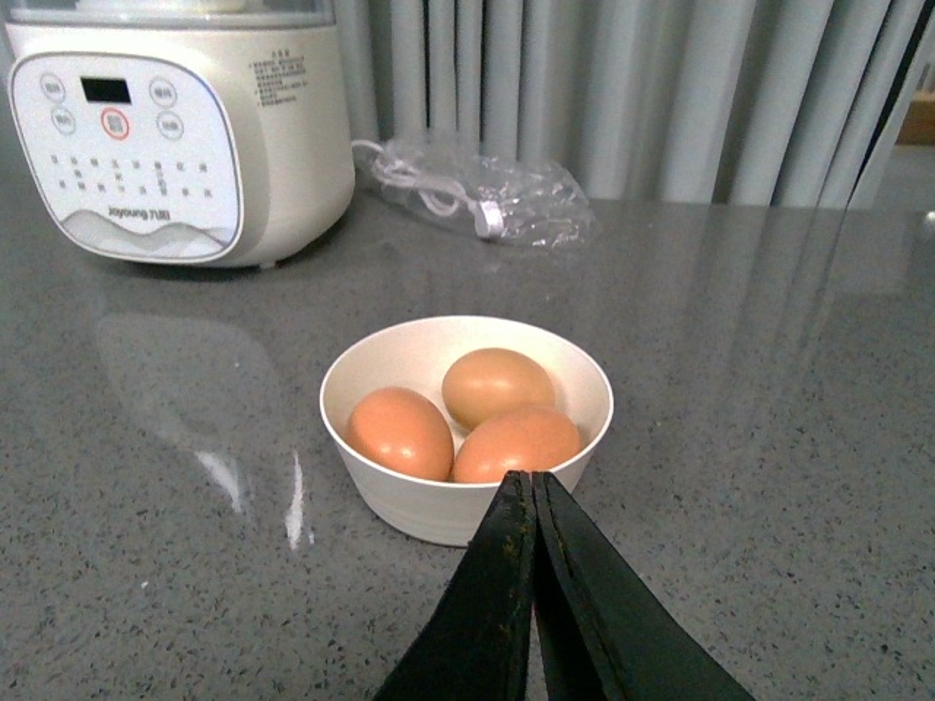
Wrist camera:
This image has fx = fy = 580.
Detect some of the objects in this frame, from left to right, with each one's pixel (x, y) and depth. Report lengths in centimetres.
white electric cooker: [176, 132]; 35.9 cm
brown egg: [402, 431]; 22.3 cm
white bowl: [417, 355]; 28.2 cm
clear plastic bag: [441, 178]; 55.7 cm
white power cable: [444, 196]; 55.0 cm
brown egg: [484, 383]; 25.6 cm
brown egg: [528, 438]; 21.6 cm

